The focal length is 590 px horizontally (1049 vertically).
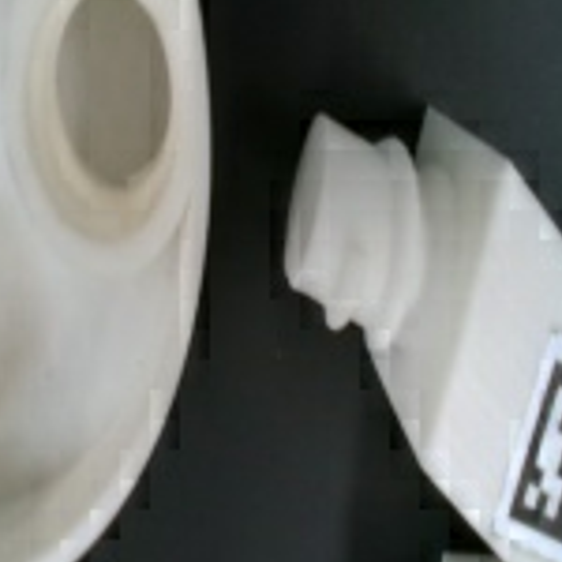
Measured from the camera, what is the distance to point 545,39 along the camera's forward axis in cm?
14.2

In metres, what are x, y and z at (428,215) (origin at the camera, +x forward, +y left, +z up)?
(0.120, -0.029, 0.007)

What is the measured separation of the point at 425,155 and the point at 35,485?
0.10 metres

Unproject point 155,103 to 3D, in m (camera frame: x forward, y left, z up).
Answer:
(0.125, 0.027, 0.021)

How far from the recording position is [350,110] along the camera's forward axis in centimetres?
13.7

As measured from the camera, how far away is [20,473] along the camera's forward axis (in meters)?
0.13

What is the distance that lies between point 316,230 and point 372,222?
0.01 metres

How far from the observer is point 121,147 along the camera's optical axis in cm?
12.6

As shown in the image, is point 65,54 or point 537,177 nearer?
point 65,54

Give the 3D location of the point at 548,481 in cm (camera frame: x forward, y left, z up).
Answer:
(12.3, -5.4, -2.3)

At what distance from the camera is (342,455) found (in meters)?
0.15

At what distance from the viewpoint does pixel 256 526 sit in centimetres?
15.1

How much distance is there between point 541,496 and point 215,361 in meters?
0.07

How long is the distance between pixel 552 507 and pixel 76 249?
9.9cm

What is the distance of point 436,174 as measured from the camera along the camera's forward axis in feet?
0.41

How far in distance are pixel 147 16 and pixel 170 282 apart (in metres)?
0.03

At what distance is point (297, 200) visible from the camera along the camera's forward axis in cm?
12.7

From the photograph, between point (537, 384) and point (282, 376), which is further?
point (282, 376)

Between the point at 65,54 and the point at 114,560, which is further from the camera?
the point at 114,560

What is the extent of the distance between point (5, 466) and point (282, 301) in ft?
0.22

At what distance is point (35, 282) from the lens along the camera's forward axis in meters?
0.12
